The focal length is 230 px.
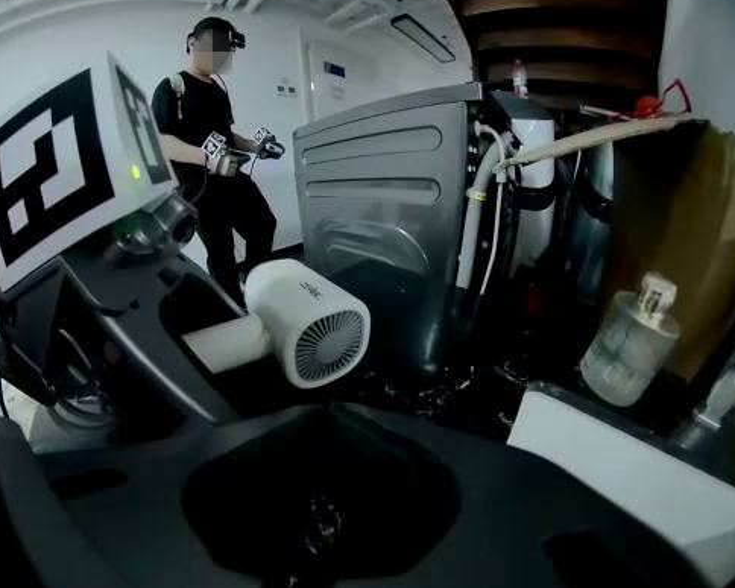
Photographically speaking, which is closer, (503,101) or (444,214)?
(444,214)

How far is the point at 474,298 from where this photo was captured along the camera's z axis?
283 mm

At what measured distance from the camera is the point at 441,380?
0.570 ft

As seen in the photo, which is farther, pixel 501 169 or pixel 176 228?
pixel 501 169

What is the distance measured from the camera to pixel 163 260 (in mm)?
98

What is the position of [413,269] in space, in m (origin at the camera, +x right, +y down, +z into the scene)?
(0.101, -0.053, 0.499)

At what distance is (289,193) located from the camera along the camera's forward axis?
1864 millimetres

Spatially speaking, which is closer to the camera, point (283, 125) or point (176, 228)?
point (176, 228)

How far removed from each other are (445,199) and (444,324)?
0.26 metres

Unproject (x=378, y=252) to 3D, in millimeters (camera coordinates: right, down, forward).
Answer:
(28, -98, 545)

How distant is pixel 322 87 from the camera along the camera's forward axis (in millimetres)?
1665

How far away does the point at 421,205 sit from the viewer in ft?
1.40

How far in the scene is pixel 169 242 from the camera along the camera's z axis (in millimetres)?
95

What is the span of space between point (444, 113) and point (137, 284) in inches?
17.95

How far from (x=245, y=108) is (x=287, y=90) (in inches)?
17.28

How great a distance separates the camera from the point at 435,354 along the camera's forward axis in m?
0.20

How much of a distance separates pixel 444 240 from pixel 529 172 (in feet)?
2.62

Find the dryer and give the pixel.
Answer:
(305,322)
